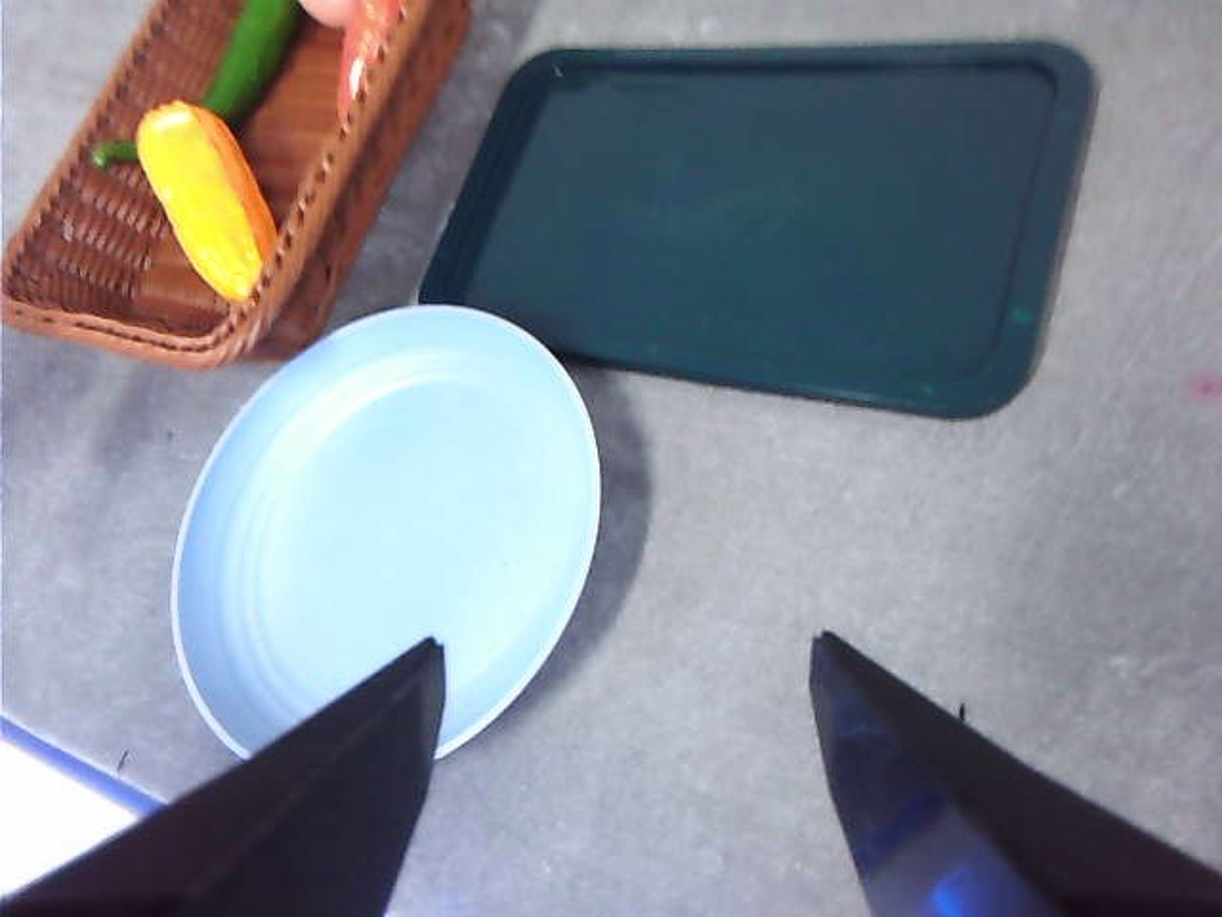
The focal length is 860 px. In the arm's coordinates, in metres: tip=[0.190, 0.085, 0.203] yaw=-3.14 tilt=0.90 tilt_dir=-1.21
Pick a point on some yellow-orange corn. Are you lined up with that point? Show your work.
Yellow-orange corn: pixel (193, 161)
Where the gripper would land if lowered straight down: (852, 782)
Error right in the image ≈ -0.276 m
Error up in the image ≈ 0.286 m
Image right, in the arm's axes = (cos(yaw), sin(yaw)) = (cos(-3.14), sin(-3.14)) = (-1.000, -0.002)
Image up, in the arm's axes = (-sin(yaw), cos(yaw)) = (0.002, -1.000)
Move = error right × image right + error up × image up = -0.276 × (-1.000, -0.002) + 0.286 × (0.002, -1.000) = (0.277, -0.285) m
Goal = tip + move = (0.190, 0.085) + (0.277, -0.285) = (0.467, -0.200) m
Length of the move = √(0.277² + (-0.285)²) = 0.397 m
Lined up (within 0.02 m)? 0.397 ≥ 0.02, so no
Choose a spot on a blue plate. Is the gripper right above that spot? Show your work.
Blue plate: pixel (401, 491)
Where the gripper would land if lowered straight down: (852, 782)
Error right in the image ≈ -0.180 m
Error up in the image ≈ 0.122 m
Image right, in the arm's axes = (cos(yaw), sin(yaw)) = (cos(-3.14), sin(-3.14)) = (-1.000, -0.002)
Image up, in the arm's axes = (-sin(yaw), cos(yaw)) = (0.002, -1.000)
Move = error right × image right + error up × image up = -0.180 × (-1.000, -0.002) + 0.122 × (0.002, -1.000) = (0.180, -0.122) m
Goal = tip + move = (0.190, 0.085) + (0.180, -0.122) = (0.370, -0.037) m
Length of the move = √(0.180² + (-0.122)²) = 0.217 m
Lined up (within 0.02 m)? 0.217 ≥ 0.02, so no
